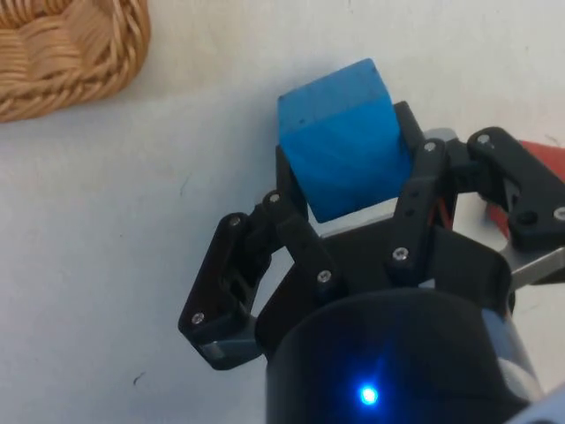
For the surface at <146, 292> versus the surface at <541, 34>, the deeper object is the surface at <146, 292>.
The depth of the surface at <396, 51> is 29.5 centimetres.
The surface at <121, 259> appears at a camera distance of 35.9 centimetres.
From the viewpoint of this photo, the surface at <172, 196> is 33.6 centimetres away.
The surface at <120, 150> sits 31.8 centimetres from the camera.
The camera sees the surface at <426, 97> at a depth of 31.0 centimetres.
